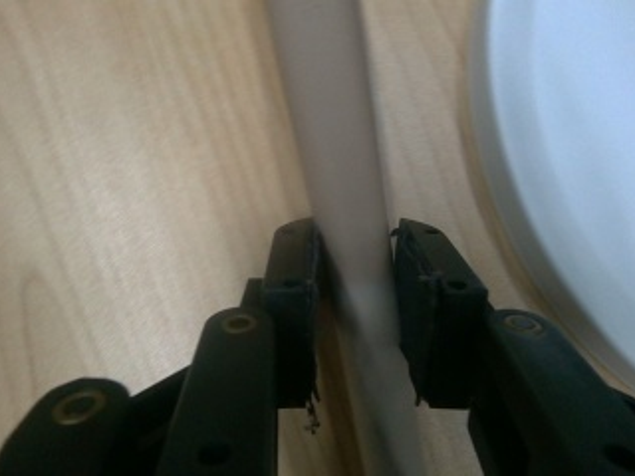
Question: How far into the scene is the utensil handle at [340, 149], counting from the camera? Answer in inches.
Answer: Somewhere near 3.6 inches.

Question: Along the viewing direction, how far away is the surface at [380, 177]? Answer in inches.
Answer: Around 3.7 inches.

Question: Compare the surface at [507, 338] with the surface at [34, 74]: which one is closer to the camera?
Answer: The nearer one is the surface at [507, 338].

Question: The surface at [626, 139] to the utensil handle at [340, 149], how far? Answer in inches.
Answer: I'd say 3.2 inches.

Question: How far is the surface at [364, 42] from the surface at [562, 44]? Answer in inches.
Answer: I get 2.1 inches.

